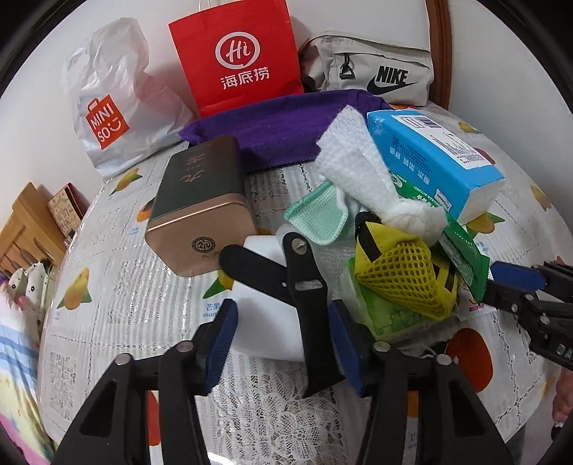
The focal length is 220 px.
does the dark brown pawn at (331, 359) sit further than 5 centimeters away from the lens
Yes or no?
I don't see any dark brown pawn in this image.
Straight-line distance, pixel (218, 396) to pixel (283, 85) (cm)? Roughly is fine. Tell me briefly.
Pixel (218, 396) and pixel (283, 85) sit about 49 centimeters from each other.
please estimate depth for the grey Nike pouch
(in cm) Roughly is fine. Use a full sentence.
Relative to the camera, the grey Nike pouch sits at a depth of 32 centimeters.
I'd like the distance from the camera to the black clamp at (287, 275). (in cm) Roughly is fine. Use a full sentence.
In camera coordinates, the black clamp at (287, 275) has a depth of 12 centimeters.
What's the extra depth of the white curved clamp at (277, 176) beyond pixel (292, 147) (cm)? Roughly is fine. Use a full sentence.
This image doesn't seem to have a white curved clamp in it.
